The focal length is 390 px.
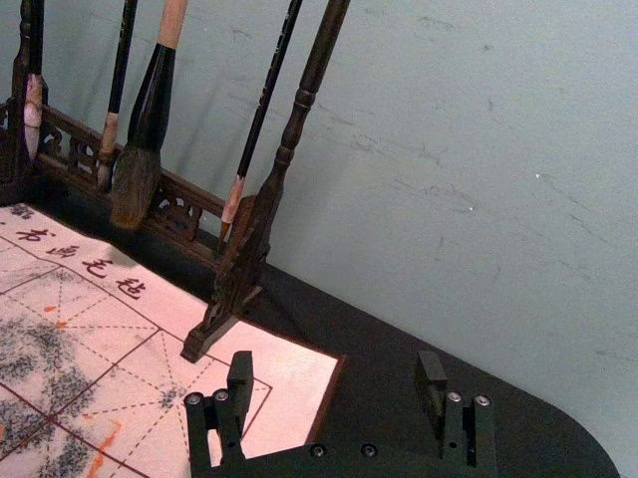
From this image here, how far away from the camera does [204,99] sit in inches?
16.30

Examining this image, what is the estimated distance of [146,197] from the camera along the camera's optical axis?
0.303m

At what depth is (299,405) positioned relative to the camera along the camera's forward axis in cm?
28.8

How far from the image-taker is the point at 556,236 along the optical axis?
1.169ft

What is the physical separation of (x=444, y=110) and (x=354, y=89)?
8.5 cm

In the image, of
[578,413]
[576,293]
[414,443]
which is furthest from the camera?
[578,413]

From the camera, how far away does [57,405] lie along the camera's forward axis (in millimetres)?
231

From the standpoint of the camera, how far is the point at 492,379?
40.2 centimetres

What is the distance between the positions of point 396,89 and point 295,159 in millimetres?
119

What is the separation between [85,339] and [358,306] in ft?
0.854

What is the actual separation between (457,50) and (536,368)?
319mm

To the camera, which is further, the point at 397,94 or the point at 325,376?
the point at 397,94

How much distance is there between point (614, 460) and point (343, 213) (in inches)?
14.87

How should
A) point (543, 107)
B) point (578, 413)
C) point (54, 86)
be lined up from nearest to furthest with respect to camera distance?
point (543, 107) → point (578, 413) → point (54, 86)

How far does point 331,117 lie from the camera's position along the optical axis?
0.382 metres

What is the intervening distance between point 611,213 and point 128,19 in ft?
1.369

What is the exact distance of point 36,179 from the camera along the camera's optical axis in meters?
0.379

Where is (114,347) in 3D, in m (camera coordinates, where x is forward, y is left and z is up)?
(0.278, 0.144, -0.077)

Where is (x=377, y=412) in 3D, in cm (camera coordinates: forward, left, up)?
(31.0, -4.8, -13.8)

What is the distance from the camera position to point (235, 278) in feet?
0.973

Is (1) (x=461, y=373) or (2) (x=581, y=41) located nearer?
(2) (x=581, y=41)

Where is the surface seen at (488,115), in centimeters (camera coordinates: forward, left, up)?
(34.4, -15.2, 11.0)

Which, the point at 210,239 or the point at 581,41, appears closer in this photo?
the point at 581,41
